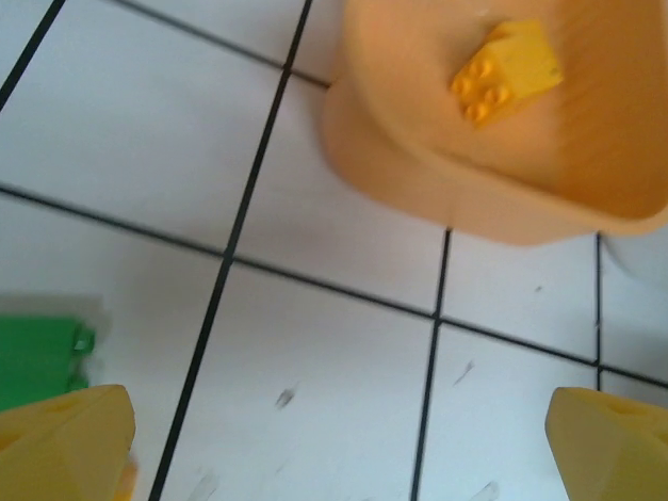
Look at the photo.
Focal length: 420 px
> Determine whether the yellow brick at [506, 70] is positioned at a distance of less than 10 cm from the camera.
Nope.
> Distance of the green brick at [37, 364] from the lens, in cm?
13.0
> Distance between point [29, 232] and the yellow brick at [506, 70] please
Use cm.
22.0
